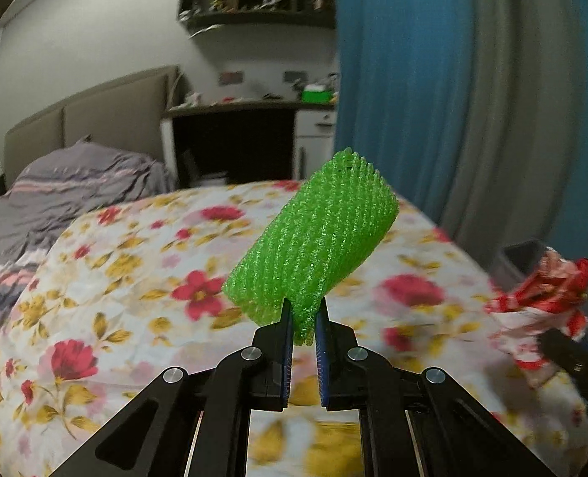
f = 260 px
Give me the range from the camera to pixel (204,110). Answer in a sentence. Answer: From the viewpoint of this photo, pixel (204,110) is 1.14 m away.
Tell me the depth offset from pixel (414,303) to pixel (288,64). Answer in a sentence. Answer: From the camera, pixel (288,64) is more distant than pixel (414,303) by 1.26 m.
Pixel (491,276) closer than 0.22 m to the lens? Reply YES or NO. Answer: NO
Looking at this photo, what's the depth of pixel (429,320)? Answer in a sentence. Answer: Along the camera's viewing axis, pixel (429,320) is 0.26 m out.
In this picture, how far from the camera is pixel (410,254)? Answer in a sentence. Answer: The camera is separated from pixel (410,254) by 0.37 m.
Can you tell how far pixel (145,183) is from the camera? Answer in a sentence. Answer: The estimated depth of pixel (145,183) from the camera is 1.08 m.
